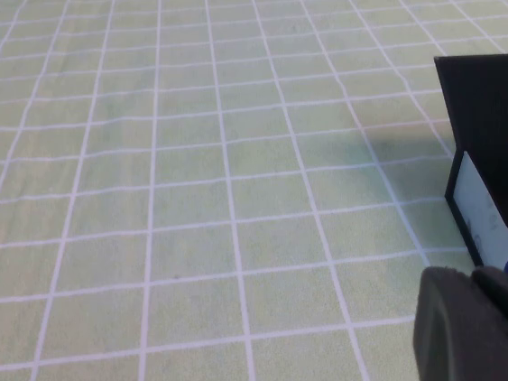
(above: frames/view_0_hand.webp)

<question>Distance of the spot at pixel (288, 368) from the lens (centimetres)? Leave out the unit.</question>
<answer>24.5</answer>
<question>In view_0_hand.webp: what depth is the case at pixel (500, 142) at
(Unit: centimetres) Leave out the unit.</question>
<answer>29.5</answer>
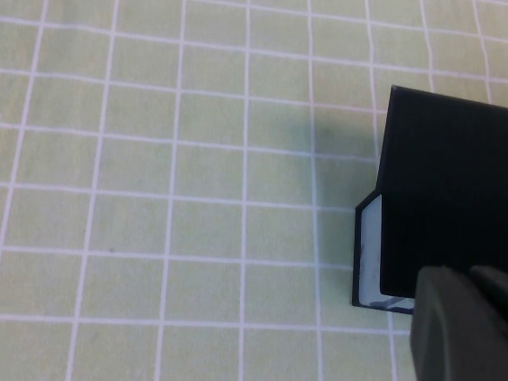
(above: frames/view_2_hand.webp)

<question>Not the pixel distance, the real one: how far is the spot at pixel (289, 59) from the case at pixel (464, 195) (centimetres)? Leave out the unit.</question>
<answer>16.6</answer>
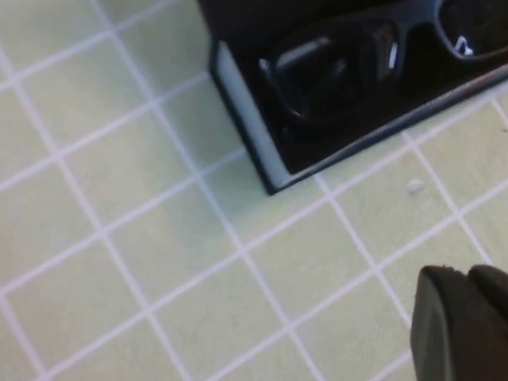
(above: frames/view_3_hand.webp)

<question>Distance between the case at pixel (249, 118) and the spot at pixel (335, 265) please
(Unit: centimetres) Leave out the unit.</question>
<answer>7.8</answer>
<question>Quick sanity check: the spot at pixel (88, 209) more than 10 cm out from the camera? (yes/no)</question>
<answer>yes</answer>
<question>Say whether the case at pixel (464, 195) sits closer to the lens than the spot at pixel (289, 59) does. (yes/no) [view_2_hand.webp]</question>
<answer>yes</answer>
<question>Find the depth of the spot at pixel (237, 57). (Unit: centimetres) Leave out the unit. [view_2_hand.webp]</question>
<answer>41.1</answer>
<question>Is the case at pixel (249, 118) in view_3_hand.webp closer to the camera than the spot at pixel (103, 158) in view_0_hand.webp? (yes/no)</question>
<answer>yes</answer>
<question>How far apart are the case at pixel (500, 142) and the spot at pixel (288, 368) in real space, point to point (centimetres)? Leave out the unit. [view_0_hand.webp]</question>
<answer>16.5</answer>
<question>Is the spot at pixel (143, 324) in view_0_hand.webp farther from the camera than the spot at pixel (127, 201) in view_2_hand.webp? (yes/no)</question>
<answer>no</answer>
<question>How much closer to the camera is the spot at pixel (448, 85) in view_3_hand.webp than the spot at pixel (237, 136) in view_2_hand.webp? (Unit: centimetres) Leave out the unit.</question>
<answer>15.5</answer>
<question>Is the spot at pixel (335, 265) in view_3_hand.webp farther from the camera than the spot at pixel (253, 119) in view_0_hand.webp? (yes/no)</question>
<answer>no</answer>
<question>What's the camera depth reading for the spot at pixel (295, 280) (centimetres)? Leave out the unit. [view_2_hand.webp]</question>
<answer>35.2</answer>
